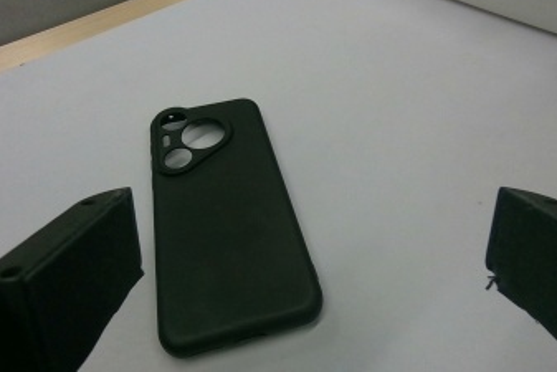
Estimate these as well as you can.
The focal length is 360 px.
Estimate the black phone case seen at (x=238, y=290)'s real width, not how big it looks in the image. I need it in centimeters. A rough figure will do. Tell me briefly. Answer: Around 7 centimetres, I'd say.
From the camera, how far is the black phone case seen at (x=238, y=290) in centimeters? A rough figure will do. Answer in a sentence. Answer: The black phone case seen at (x=238, y=290) sits about 17 centimetres away.
